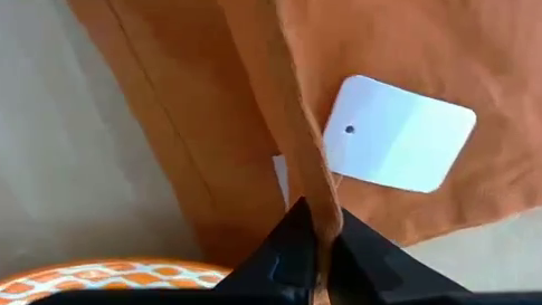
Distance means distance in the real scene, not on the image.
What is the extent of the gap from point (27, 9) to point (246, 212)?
0.097 metres

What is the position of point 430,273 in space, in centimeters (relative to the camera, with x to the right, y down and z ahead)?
(2.8, 2.1, 6.3)

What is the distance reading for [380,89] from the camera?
0.123 meters

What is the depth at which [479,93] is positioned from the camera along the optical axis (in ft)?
0.408

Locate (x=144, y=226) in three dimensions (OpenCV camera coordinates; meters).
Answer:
(-0.050, 0.029, 0.144)

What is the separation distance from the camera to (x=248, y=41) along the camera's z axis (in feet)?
0.376

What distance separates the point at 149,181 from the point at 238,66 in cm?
5.5

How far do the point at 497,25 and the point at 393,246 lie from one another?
9.0 centimetres

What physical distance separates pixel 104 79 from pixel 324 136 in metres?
0.077

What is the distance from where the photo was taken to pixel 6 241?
5.76 inches

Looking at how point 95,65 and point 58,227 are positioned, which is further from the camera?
point 58,227

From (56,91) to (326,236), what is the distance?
0.101 meters

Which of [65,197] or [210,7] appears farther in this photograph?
[65,197]

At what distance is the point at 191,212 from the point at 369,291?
0.093 meters

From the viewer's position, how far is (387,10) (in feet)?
0.377

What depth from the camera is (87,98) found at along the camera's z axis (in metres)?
0.124

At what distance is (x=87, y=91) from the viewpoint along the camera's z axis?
0.404ft

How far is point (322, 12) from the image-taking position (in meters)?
0.114

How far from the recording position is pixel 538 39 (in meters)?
0.118

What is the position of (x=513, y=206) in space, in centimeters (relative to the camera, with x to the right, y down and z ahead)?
(9.7, 2.1, 14.0)
